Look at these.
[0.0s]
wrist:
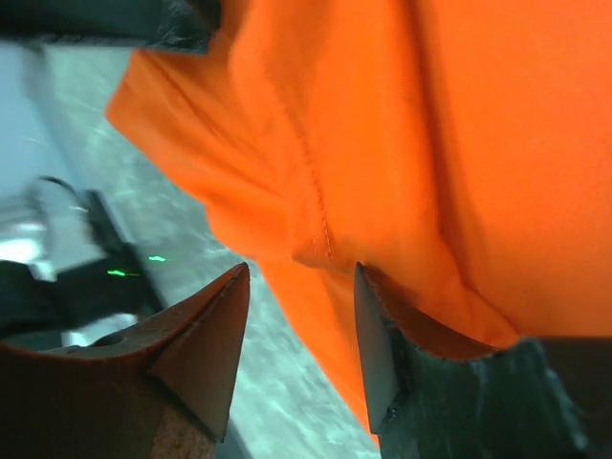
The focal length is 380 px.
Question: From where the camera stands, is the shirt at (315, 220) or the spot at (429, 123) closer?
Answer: The spot at (429, 123).

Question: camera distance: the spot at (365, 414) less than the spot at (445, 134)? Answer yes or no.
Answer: No.

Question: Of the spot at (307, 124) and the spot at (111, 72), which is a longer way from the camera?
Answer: The spot at (111, 72).

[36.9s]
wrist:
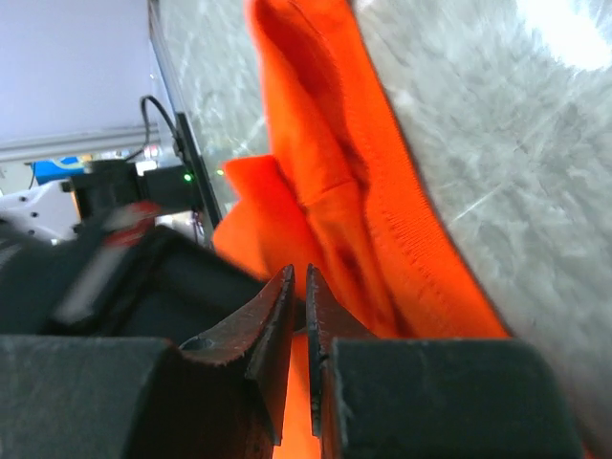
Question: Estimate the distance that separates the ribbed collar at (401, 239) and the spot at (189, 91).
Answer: ~401 millimeters.

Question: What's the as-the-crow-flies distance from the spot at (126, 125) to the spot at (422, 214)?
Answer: ~780 millimeters.

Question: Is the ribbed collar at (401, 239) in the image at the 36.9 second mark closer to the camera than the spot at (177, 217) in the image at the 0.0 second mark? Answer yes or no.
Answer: Yes.

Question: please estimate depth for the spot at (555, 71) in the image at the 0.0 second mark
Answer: ~95 millimeters.

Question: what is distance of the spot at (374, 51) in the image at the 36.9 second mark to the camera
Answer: ~142 millimeters.

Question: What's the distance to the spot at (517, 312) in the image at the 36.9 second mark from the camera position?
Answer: ~111 millimeters.

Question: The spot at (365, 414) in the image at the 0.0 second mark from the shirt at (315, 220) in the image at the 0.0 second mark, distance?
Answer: ~99 millimeters.

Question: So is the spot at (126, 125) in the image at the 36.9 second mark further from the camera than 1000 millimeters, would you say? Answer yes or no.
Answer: No.

